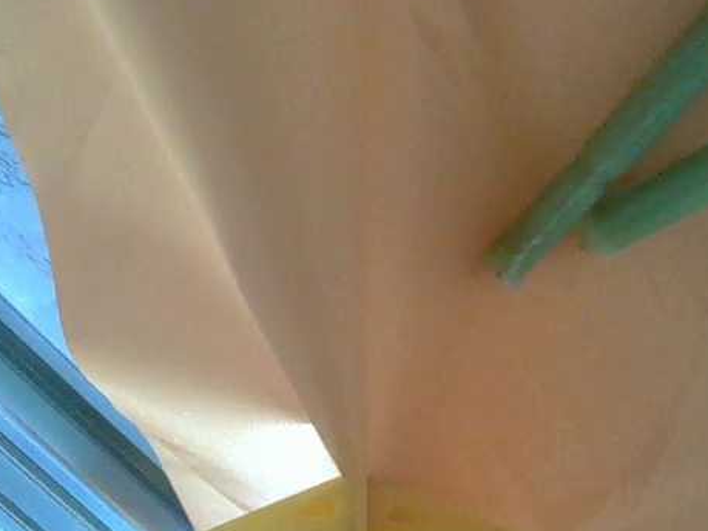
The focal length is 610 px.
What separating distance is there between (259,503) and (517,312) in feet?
0.242

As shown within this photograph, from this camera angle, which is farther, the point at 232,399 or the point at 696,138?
the point at 232,399

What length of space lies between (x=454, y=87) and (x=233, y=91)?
0.030m

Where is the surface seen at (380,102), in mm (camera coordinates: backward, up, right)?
(-77, 21, 3)

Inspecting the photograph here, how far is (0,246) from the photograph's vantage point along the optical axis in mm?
119

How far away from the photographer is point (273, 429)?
0.113 metres

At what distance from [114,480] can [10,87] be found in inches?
4.25

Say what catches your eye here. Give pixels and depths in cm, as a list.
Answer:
- metal rail (5, 365): 15.6 cm

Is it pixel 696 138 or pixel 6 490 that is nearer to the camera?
pixel 696 138

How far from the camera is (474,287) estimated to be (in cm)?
8.7

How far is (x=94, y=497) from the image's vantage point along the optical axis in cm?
16.2

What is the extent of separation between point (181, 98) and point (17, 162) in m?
0.040

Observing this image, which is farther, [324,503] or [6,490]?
[6,490]

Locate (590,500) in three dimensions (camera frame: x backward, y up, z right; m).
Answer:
(-0.098, -0.039, 0.039)

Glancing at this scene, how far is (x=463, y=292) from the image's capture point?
0.088m

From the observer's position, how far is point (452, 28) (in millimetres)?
72

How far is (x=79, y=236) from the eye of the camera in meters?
0.108

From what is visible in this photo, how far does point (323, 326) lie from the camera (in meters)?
0.095
